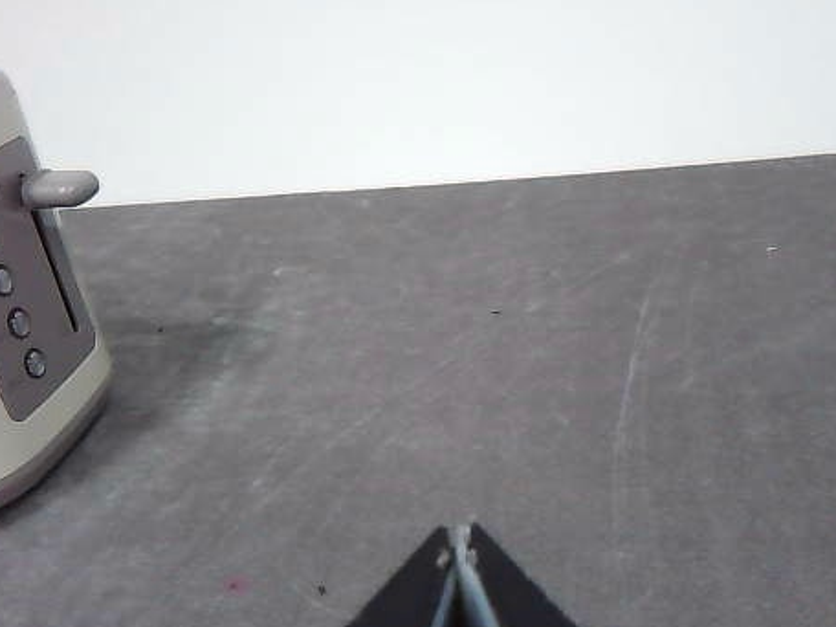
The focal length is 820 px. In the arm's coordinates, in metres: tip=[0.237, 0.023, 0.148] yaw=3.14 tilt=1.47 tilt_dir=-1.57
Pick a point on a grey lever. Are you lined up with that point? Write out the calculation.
Grey lever: at (46, 189)
Where the gripper would land if lowered straight down: below the image
Offset right in the image ≈ -0.184 m
Offset up in the image ≈ 0.274 m
Image right, in the arm's axes = (cos(yaw), sin(yaw)) = (cos(3.14), sin(3.14)) = (-1.000, 0.002)
Image up, in the arm's axes = (-sin(yaw), cos(yaw)) = (-0.002, -1.000)
Move = offset right · image right + offset up · image up = -0.184 · (-1.000, 0.002) + 0.274 · (-0.002, -1.000) = (0.183, -0.274) m
New position = tip + move = (0.237, 0.023) + (0.183, -0.274) = (0.420, -0.251) m
Length of the move = √(0.183² + (-0.274)²) = 0.329 m
Lined up (within 0.02 m)? 0.329 ≥ 0.02, so no
